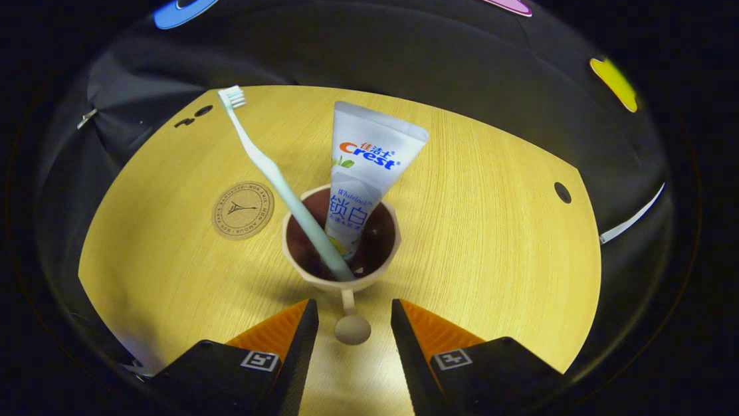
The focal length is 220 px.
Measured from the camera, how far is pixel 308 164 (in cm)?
28.8

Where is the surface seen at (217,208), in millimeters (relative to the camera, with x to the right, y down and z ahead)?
(-204, 2, 235)

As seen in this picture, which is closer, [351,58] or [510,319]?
[510,319]

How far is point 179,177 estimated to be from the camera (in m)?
0.262

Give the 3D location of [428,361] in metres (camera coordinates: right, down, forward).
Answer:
(0.027, 0.074, 0.066)

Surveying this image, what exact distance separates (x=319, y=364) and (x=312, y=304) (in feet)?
0.334

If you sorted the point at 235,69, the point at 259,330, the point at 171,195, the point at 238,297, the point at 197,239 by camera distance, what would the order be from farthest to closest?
the point at 235,69, the point at 171,195, the point at 197,239, the point at 238,297, the point at 259,330

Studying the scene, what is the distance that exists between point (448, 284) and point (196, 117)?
26.30 inches

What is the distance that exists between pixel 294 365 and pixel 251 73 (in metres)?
0.630

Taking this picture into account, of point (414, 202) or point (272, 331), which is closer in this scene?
point (272, 331)

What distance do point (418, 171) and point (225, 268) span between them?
288 millimetres

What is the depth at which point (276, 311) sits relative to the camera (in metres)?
0.178

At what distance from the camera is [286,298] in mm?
188

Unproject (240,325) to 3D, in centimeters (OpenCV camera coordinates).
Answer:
(-13.3, 14.3, 16.2)

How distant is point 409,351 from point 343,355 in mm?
119

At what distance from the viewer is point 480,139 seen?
35.1cm

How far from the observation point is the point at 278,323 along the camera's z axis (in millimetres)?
99

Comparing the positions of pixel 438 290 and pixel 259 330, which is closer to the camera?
pixel 259 330

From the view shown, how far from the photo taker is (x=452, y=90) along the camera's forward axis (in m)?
0.336

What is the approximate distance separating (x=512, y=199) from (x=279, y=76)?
57.7 centimetres

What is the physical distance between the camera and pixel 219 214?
23.1cm

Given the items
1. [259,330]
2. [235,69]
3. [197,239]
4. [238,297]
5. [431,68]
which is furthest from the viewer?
[235,69]

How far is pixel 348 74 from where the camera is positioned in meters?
0.370
